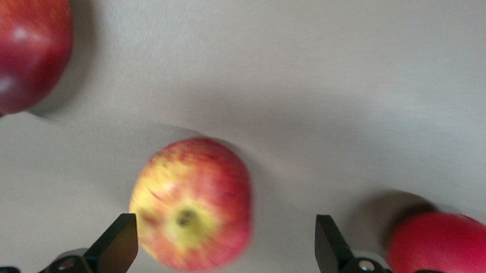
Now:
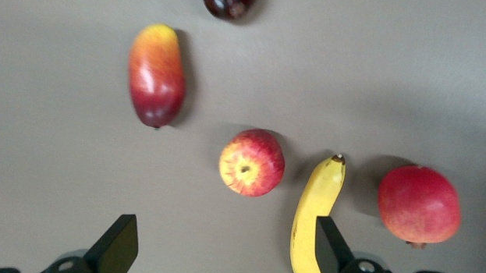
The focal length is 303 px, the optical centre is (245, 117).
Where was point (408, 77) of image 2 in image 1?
[445, 78]
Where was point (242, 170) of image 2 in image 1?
[179, 220]
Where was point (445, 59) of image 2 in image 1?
out of view
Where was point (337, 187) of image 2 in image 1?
hidden
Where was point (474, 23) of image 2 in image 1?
out of view
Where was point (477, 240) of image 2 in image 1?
out of view
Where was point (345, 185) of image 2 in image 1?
hidden
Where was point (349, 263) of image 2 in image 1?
on the gripper
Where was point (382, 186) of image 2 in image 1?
[408, 246]
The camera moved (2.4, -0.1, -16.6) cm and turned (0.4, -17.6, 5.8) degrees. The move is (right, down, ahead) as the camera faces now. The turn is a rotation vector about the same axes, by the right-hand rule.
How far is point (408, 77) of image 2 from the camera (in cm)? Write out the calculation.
Same point in image 1: (445, 78)
Lens distortion: small
Corrected for the turn = (445, 78) rotated by (-0.4, 17.6, -5.8) degrees = (611, 36)
Parallax in x = 611 − 408 = 203 px
Pixels from centre = 611 − 245 = 366 px
Depth = (focal length × move right − pixels from centre × move ahead) / parallax = (303 × 2.4 − 366 × (-16.6)) / 203 = (727.2 − (-6075.6)) / 203 = 6802.8 / 203 = 33.5 cm
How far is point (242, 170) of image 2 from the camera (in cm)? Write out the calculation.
Same point in image 1: (179, 220)
Lens distortion: small
Corrected for the turn = (179, 220) rotated by (-0.4, 17.6, -5.8) degrees = (284, 222)
Parallax in y = 222 − 170 = 52 px
Pixels from centre = 222 − 117 = 105 px
Depth = (focal length × move down − pixels from centre × move ahead) / parallax = (303 × (-0.1) − 105 × (-16.6)) / 52 = (-30.3 − (-1743)) / 52 = 1712.7 / 52 = 32.9 cm
